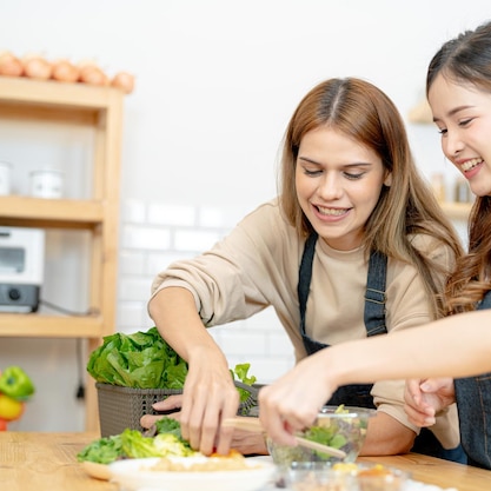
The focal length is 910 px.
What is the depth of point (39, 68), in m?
3.576
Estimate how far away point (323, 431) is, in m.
1.334
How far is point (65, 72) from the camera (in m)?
3.602
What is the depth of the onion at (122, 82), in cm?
363.5
